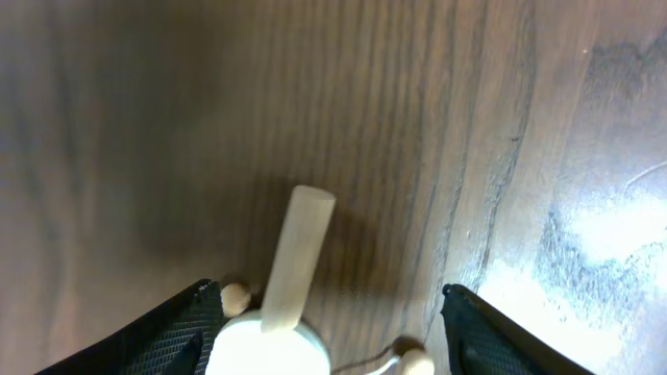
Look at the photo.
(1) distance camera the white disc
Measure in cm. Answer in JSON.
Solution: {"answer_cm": 13.6}
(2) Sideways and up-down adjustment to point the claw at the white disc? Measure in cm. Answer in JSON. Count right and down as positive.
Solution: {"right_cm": -3.2, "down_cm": 4.6}
